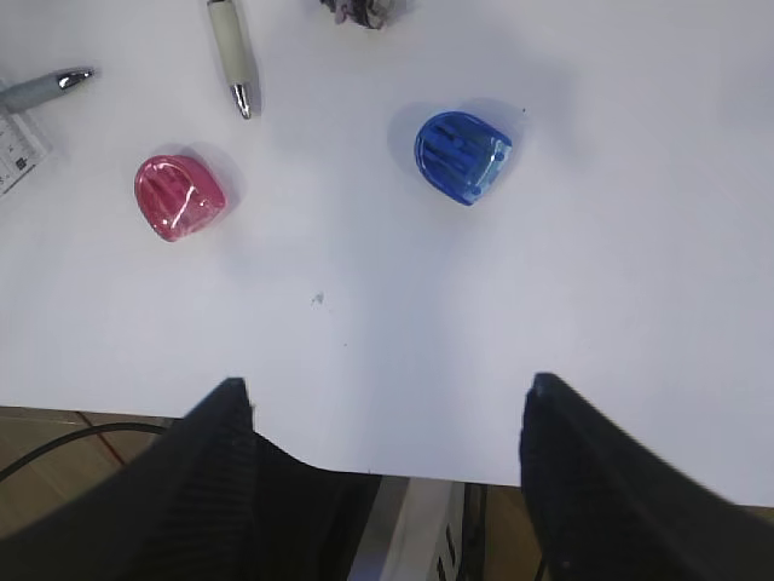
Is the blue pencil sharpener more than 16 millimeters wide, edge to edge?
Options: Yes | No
Yes
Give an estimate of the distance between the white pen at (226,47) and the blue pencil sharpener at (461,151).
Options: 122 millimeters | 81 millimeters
122 millimeters
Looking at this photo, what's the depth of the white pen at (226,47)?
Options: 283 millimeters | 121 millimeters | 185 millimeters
283 millimeters
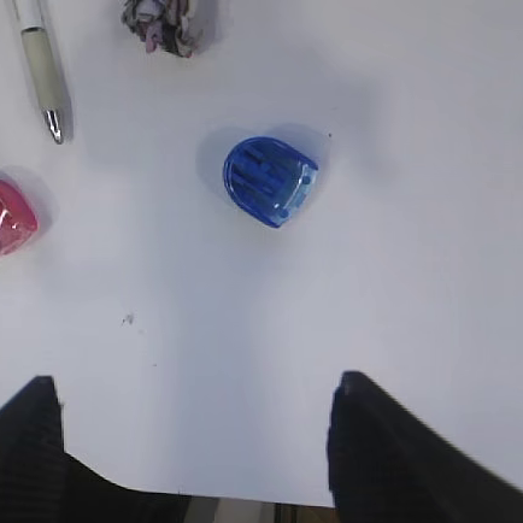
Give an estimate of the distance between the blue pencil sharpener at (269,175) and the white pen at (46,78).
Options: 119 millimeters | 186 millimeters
119 millimeters
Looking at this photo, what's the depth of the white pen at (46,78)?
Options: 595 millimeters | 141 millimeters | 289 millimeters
289 millimeters
